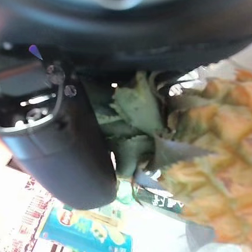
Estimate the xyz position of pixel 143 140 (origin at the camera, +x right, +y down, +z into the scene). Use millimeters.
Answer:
(7, 6, 74)

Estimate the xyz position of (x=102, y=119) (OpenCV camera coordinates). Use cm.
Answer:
(-1.0, -0.3, 7.4)

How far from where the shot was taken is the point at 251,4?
48 mm

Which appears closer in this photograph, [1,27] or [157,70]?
[1,27]

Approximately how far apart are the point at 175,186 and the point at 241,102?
37 mm

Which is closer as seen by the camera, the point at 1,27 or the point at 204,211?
the point at 1,27

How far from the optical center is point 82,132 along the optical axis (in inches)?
2.35

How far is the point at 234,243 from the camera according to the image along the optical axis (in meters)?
0.06

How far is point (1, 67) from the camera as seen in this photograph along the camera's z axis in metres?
0.05

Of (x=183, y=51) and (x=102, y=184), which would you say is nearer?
(x=183, y=51)

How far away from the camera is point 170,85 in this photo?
71 millimetres

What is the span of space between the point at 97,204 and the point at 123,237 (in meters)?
0.36

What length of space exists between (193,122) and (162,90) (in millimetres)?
17

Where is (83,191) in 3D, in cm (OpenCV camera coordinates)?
(-1.9, 2.9, 7.4)

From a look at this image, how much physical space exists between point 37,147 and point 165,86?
0.05 metres

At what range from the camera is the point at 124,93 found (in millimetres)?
66

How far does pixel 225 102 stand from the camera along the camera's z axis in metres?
0.06

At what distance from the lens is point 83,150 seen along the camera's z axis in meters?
0.06

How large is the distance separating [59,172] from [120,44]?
4.9 centimetres

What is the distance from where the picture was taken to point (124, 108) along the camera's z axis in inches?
2.71
